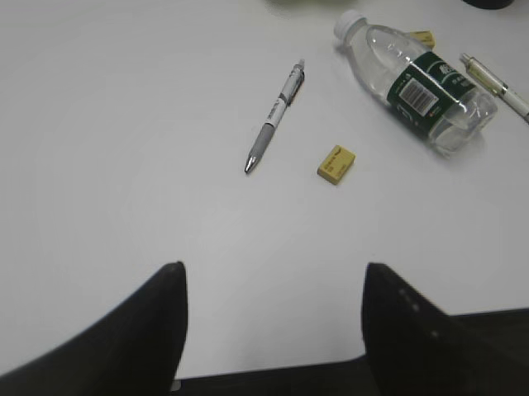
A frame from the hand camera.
If the yellow eraser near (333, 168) slid straight toward the gripper, which way would it move across this image, right or left?
left
If a perception system reported the yellow eraser's side relative to the gripper in the camera view with left and right swapped by a bug, which side would it report, right or left?
left
